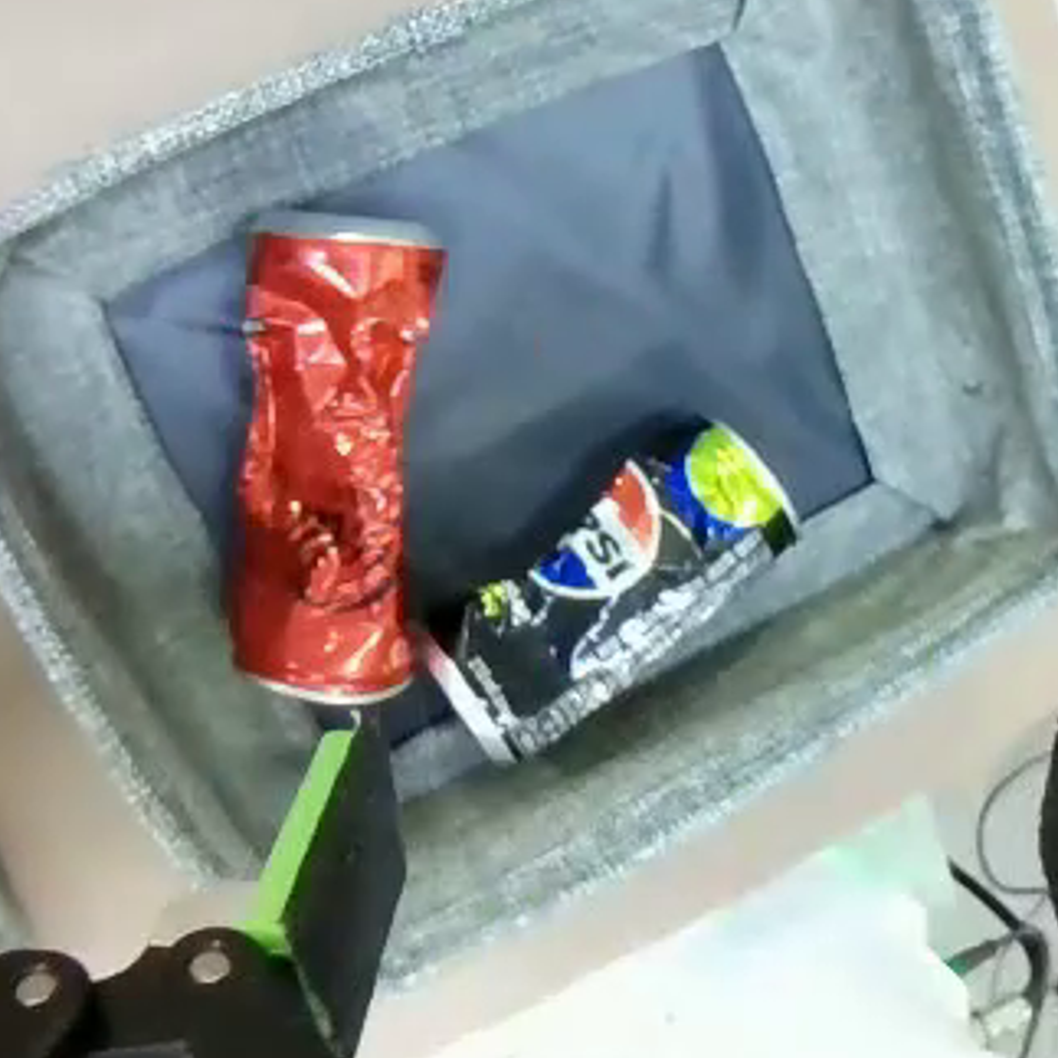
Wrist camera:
To lose sight of the crushed red can near (x=332, y=502) as quickly as possible by panning, which way should the camera go, right or left?
A) right B) left
A) right
Suppose the frame were flipped horizontally; would the crushed red can near (x=332, y=502) then be rightward of the dark printed can near (x=614, y=587)?
A) no B) yes
B) yes
